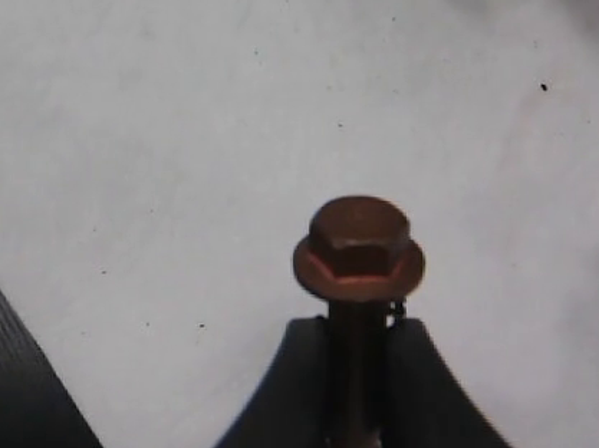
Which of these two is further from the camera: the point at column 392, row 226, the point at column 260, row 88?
point at column 260, row 88
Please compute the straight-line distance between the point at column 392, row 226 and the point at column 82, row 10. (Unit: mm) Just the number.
285
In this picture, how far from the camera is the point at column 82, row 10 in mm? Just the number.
335
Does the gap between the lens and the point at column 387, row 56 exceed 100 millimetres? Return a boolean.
true
